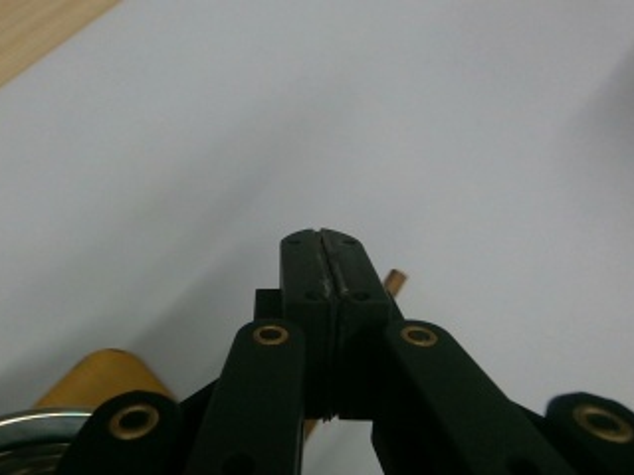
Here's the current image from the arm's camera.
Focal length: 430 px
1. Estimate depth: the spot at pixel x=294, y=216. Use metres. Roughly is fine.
0.17
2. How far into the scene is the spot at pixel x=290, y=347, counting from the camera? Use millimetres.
68
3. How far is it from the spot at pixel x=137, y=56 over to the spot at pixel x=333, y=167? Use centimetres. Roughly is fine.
10
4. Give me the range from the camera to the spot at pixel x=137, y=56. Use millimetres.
191
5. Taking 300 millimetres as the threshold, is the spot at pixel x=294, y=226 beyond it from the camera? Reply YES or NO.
NO
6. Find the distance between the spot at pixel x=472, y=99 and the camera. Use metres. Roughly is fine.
0.20
